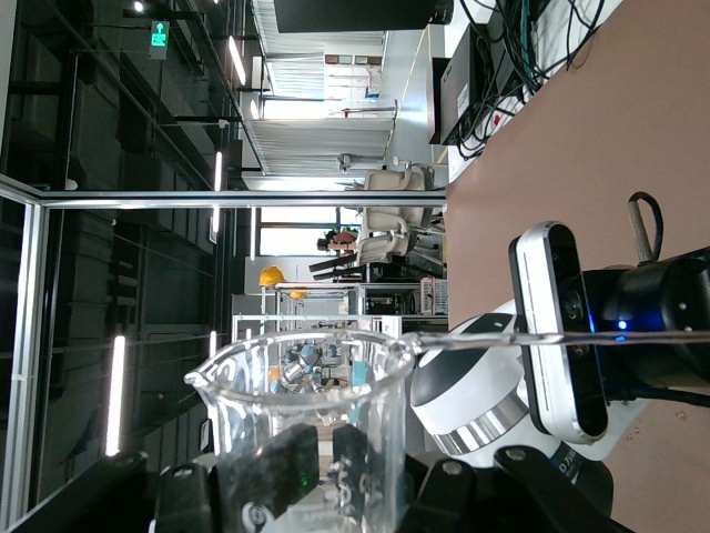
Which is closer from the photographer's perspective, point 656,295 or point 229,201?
point 656,295

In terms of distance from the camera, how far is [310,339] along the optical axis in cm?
13.7

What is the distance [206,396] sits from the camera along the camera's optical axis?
100 millimetres

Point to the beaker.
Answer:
[316,428]

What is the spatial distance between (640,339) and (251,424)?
153mm

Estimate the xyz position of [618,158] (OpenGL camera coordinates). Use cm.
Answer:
(30.9, 13.0, -50.4)

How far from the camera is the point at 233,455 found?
9.6 centimetres

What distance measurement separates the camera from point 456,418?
228 mm

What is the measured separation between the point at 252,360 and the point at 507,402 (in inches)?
5.63

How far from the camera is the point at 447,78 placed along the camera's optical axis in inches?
42.26

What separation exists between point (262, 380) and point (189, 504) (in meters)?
0.043

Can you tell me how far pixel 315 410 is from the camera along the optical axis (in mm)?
92

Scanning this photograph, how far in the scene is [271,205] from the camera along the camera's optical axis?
1.212 meters

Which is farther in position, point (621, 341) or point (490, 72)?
point (490, 72)

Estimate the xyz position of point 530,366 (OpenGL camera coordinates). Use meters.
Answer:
(0.074, -0.042, -0.184)

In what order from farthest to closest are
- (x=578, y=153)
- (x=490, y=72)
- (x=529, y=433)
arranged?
(x=490, y=72)
(x=578, y=153)
(x=529, y=433)

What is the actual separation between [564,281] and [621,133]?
0.428 meters

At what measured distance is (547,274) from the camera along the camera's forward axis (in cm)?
17.6
